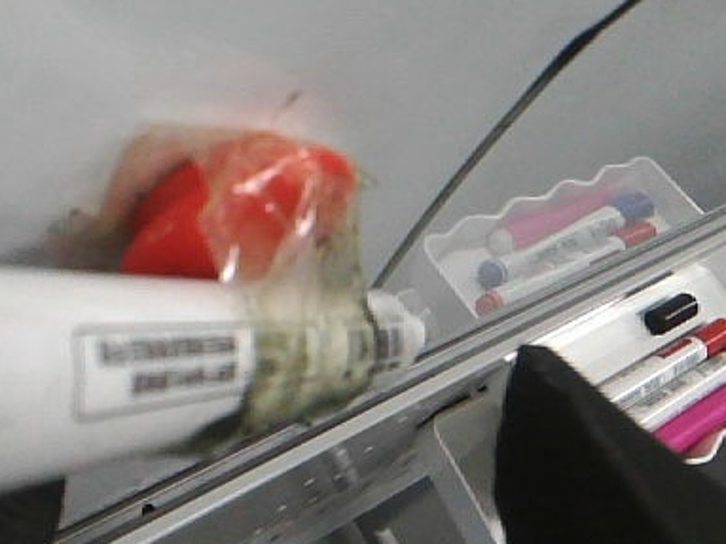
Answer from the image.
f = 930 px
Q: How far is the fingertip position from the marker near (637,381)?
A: 43.4 centimetres.
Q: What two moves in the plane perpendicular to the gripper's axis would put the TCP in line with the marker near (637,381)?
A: 19.0 centimetres right, then 22.4 centimetres down.
